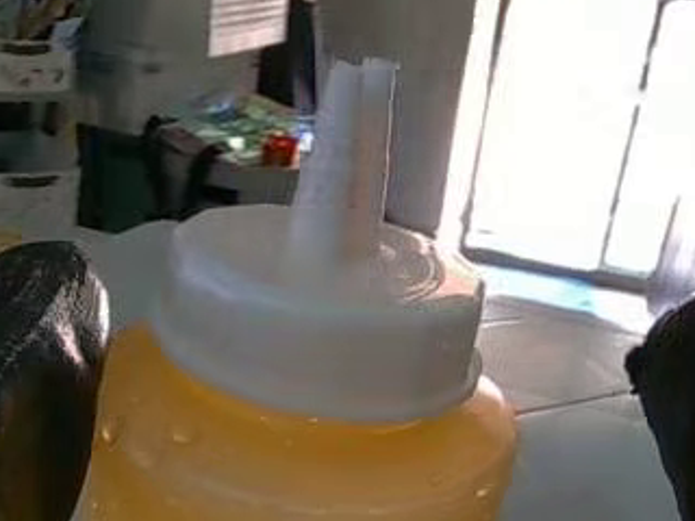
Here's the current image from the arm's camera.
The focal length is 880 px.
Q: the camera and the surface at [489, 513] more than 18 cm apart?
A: no
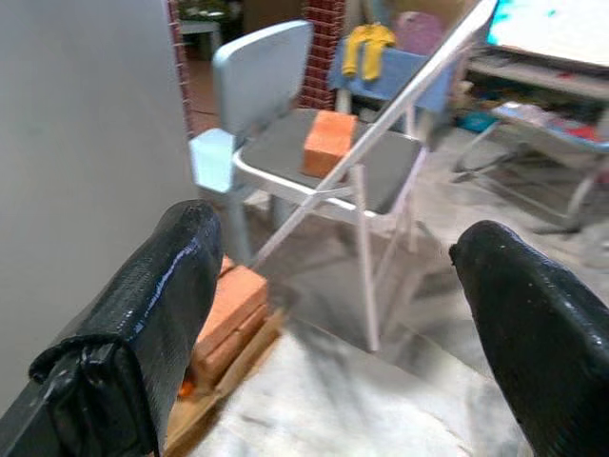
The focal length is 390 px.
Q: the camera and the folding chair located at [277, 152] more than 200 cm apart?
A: no
